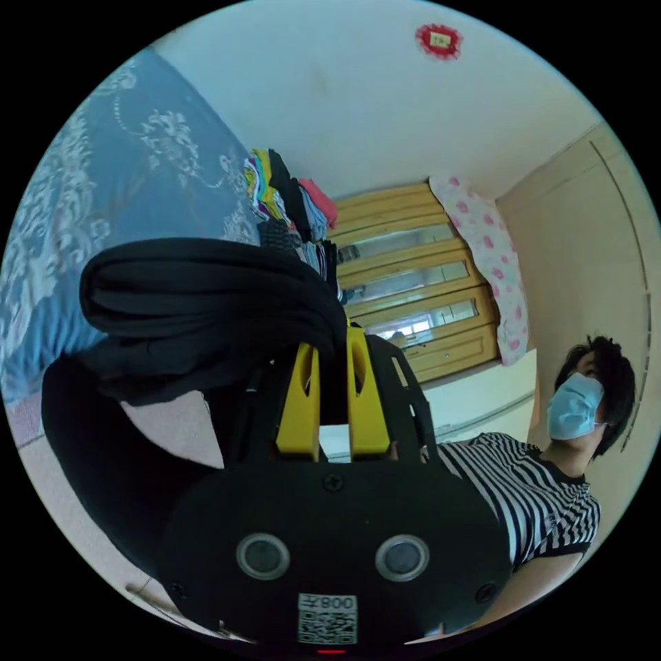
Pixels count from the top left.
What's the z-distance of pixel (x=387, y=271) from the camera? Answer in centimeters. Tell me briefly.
Roughly 195 centimeters from the viewpoint.
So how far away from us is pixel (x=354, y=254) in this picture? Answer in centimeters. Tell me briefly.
Roughly 200 centimeters from the viewpoint.
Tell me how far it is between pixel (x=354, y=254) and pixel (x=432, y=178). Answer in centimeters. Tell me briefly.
The distance is about 142 centimeters.
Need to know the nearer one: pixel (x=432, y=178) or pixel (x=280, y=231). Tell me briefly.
Pixel (x=280, y=231).
